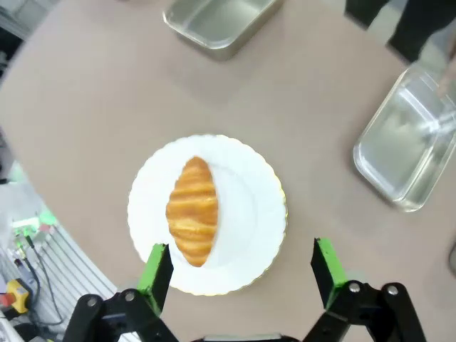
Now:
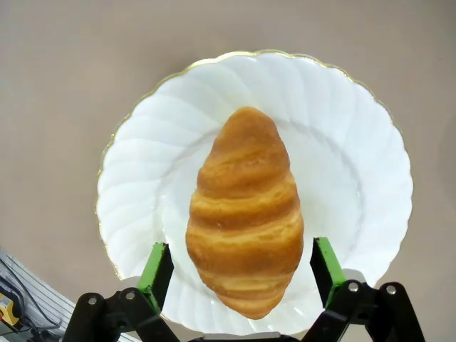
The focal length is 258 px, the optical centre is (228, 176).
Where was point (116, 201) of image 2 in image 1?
[139, 193]
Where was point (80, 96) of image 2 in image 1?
[131, 146]
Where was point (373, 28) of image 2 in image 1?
[262, 120]
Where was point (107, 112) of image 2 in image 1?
[143, 154]
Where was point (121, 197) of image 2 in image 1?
[141, 191]
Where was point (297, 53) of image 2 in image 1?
[223, 135]
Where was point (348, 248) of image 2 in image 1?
[249, 232]
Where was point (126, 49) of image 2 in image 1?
[154, 129]
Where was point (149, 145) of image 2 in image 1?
[158, 169]
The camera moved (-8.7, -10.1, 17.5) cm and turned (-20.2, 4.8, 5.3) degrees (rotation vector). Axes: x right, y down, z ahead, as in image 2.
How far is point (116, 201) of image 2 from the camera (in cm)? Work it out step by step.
Match in image 1: (139, 193)
Lens distortion: too large to triangulate
Estimated depth ≈ 15.7 cm
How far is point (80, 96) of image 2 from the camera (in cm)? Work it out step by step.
Match in image 1: (131, 146)
Lens distortion: too large to triangulate
Estimated depth ≈ 14.6 cm
